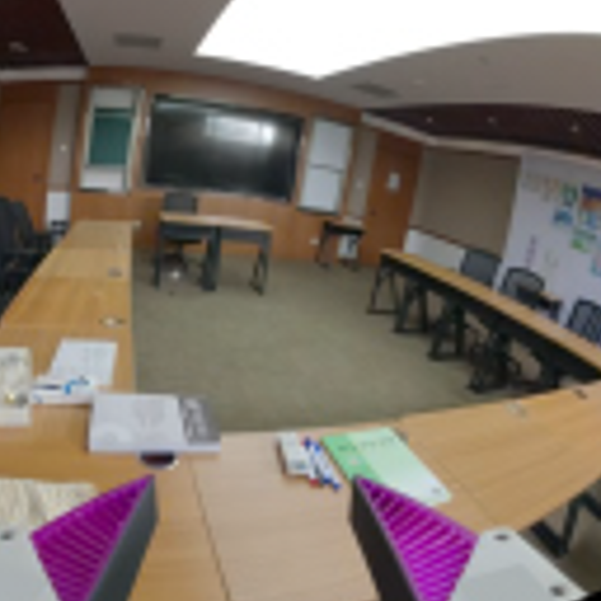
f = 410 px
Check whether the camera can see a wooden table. yes
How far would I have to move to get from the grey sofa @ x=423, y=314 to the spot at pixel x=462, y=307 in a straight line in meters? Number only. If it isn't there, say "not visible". not visible
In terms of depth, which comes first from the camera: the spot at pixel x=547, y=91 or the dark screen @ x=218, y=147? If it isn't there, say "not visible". spot at pixel x=547, y=91
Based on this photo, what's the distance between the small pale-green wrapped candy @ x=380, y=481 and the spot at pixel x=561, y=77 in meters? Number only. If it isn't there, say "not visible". not visible
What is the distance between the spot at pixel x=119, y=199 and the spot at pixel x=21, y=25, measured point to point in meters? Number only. 3.06
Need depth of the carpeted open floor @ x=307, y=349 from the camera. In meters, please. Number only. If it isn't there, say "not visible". 3.41
